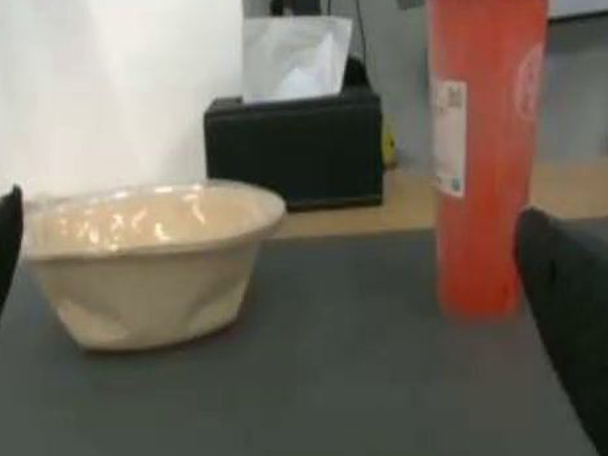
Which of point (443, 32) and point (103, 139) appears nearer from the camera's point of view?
point (443, 32)

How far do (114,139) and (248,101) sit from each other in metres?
0.229

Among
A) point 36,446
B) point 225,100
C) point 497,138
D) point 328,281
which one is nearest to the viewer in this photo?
point 36,446

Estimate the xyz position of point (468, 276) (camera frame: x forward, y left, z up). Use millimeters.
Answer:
(469, -113, -26)

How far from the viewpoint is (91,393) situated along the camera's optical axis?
0.415 metres

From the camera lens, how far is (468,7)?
0.422 m

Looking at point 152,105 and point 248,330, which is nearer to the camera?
point 248,330

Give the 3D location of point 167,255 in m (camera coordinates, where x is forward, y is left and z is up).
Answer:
(0.414, 0.090, -0.014)

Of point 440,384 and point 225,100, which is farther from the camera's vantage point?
point 225,100

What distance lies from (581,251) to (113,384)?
0.366m

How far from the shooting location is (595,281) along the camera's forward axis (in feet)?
0.354

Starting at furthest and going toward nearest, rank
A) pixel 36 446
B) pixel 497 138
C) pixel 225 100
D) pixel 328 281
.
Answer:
pixel 225 100
pixel 328 281
pixel 497 138
pixel 36 446

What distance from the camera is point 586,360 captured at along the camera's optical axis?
0.112 metres

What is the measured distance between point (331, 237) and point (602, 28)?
260.8cm

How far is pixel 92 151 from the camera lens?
0.876 m

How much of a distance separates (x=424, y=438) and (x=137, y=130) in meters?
0.616

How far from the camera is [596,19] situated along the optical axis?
2.768m

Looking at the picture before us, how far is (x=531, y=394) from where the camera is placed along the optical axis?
1.317 ft

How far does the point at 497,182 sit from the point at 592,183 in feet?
1.190

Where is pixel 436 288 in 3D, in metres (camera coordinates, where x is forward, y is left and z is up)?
(0.535, -0.105, -0.037)

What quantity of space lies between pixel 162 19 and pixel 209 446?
587mm

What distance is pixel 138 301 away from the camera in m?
0.427

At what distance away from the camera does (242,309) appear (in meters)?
0.517
